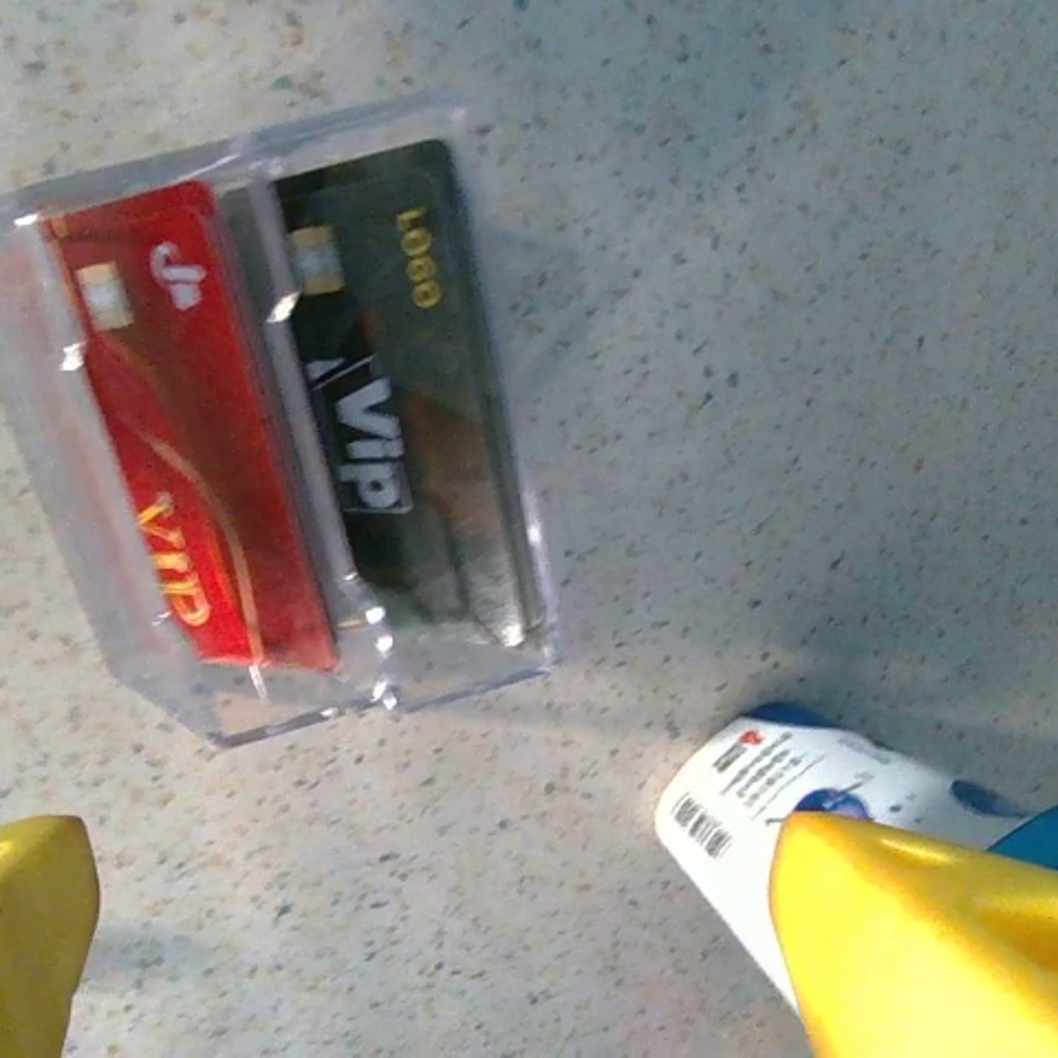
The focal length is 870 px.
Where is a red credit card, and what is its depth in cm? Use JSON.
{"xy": [168, 351], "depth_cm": 14.7}
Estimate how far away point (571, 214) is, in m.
0.207
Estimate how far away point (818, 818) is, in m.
0.085
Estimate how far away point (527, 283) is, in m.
0.208
